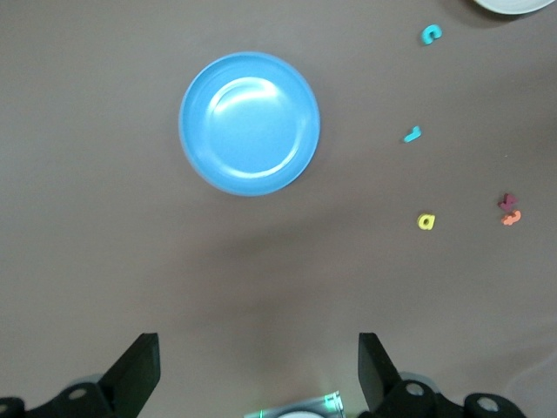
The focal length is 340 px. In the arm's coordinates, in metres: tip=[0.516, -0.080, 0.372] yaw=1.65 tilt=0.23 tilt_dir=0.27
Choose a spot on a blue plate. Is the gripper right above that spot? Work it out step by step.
Blue plate: pixel (248, 121)
Spot straight below the gripper: (263, 179)
Offset right in the image ≈ -0.019 m
Offset up in the image ≈ 0.085 m
Image right, in the arm's axes = (cos(yaw), sin(yaw)) = (cos(1.65), sin(1.65)) = (-0.079, 0.997)
Image up, in the arm's axes = (-sin(yaw), cos(yaw)) = (-0.997, -0.079)
Move = offset right × image right + offset up × image up = -0.019 × (-0.079, 0.997) + 0.085 × (-0.997, -0.079) = (-0.083, -0.026) m
Target = tip + move = (0.516, -0.080) + (-0.083, -0.026) = (0.433, -0.106) m
Length of the move = √((-0.083)² + (-0.026)²) = 0.087 m
Lined up (within 0.02 m)? 0.087 ≥ 0.02, so no
